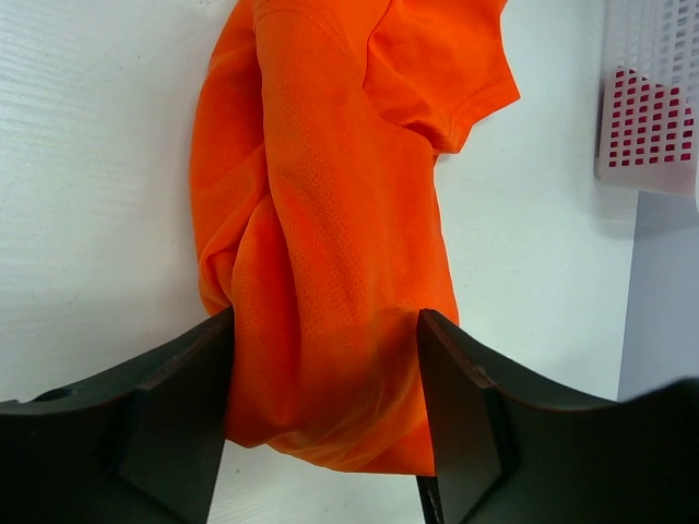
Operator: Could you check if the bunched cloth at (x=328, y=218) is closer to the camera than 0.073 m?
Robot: No.
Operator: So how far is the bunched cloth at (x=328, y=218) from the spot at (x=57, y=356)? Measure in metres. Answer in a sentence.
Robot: In the real scene, the bunched cloth at (x=328, y=218) and the spot at (x=57, y=356) are separated by 0.128 m, point to point.
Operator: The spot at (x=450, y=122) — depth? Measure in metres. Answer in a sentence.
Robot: The spot at (x=450, y=122) is at a depth of 0.280 m.
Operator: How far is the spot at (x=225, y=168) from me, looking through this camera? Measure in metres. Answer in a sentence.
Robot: Relative to the camera, the spot at (x=225, y=168) sits at a depth of 0.168 m.
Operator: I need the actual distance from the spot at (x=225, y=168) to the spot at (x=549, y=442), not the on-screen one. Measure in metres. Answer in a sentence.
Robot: A straight line from the spot at (x=225, y=168) to the spot at (x=549, y=442) would be 0.149 m long.
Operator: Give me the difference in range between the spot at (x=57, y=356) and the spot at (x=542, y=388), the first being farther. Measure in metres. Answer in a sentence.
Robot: From the viewpoint, the spot at (x=57, y=356) is farther than the spot at (x=542, y=388) by approximately 0.090 m.
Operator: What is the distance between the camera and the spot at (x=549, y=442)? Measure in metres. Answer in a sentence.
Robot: The estimated depth of the spot at (x=549, y=442) from the camera is 0.054 m.
